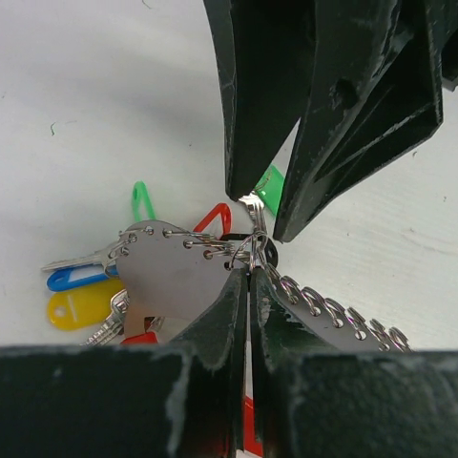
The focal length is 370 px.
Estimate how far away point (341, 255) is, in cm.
23.1
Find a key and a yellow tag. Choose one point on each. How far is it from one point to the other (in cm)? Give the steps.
Key: pixel (112, 326), depth ≈ 19.4 cm
Yellow tag: pixel (84, 305), depth ≈ 19.6 cm
Offset in the image plane ≈ 1.9 cm
Depth offset = 19.6 − 19.4 = 0.2 cm
Straight-line distance = √(offset in the image plane² + depth offset²) = √(1.9² + 0.2²) = 1.9 cm
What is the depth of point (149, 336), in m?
0.18
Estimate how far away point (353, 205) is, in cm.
24.7
